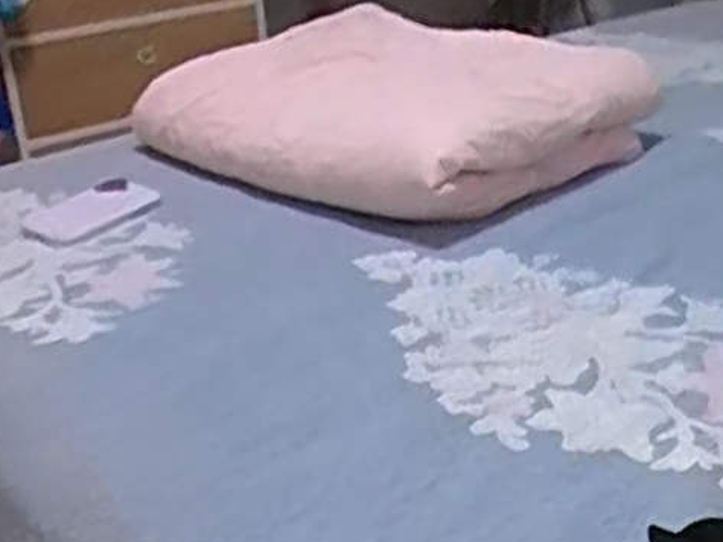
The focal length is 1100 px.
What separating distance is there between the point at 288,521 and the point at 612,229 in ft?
1.781

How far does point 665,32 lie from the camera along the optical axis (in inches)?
66.81

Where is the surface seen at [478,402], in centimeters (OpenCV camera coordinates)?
(8.7, 9.7, 80.9)

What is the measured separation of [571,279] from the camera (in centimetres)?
99.0

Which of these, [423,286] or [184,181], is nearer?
[423,286]

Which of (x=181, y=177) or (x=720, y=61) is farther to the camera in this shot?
(x=720, y=61)

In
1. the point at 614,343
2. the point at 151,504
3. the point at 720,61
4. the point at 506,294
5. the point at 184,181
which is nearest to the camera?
the point at 151,504

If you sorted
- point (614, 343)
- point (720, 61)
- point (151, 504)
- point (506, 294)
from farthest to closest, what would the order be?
point (720, 61) → point (506, 294) → point (614, 343) → point (151, 504)

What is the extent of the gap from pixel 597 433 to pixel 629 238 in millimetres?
347

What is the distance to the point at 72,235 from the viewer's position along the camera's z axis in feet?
3.566

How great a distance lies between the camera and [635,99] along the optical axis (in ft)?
4.202

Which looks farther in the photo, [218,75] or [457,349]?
[218,75]

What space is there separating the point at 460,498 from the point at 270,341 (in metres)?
0.244

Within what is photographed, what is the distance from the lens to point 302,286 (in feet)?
3.200

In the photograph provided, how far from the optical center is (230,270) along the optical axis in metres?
1.000

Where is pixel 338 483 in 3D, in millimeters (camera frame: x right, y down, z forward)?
(-15, 138, 716)

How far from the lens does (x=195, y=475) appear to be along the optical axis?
2.346 feet

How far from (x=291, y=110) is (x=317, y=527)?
63.0cm

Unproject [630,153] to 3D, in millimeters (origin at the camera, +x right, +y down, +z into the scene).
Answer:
(305, -134, 1235)

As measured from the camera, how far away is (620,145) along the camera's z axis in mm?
1236

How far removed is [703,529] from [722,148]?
0.761 metres

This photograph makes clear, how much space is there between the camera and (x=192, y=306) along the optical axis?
0.932 meters

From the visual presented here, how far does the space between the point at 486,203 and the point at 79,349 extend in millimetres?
427
